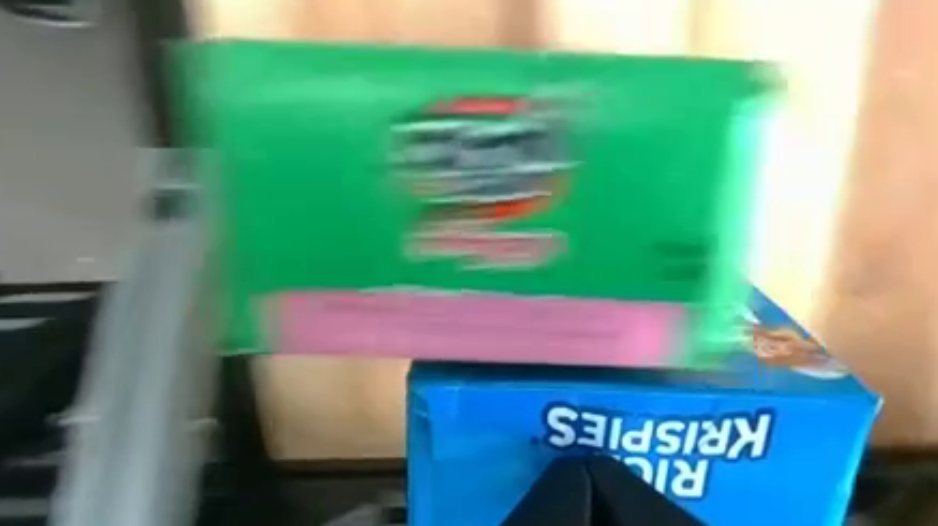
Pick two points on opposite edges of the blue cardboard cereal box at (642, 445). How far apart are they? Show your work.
Actual size ≈ 6.8 cm
Edge pixels: (408, 451), (865, 441)
Apparent size = √((865 - 408)² + (451 - 441)²) = 457 px
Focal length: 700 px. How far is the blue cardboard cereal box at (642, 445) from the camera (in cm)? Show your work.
Depth = focal length × actual size / apparent size = 700 × 6.8 / 457 = 10.4 cm
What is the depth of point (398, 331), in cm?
9.3
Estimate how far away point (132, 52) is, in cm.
19.0
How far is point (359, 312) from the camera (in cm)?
9.2
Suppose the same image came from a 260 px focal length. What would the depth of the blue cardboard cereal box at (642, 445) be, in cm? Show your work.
Depth = focal length × actual size / apparent size = 260 × 6.8 / 457 = 3.9 cm
